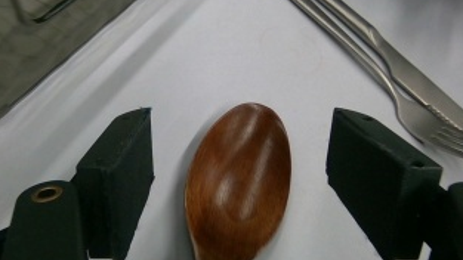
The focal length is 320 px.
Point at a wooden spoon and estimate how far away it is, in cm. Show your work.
Position in the image: (238, 185)
Endpoints: (185, 195), (289, 195)
Apparent span = 289 - 185 = 104 px
Actual span ~ 4.3 cm
Distance from the camera = focal length * actual span / apparent span = 320 * 4.3 / 104 = 13.2 cm
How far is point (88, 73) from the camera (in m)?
0.16
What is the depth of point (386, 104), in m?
0.19
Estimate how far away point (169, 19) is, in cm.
18.8
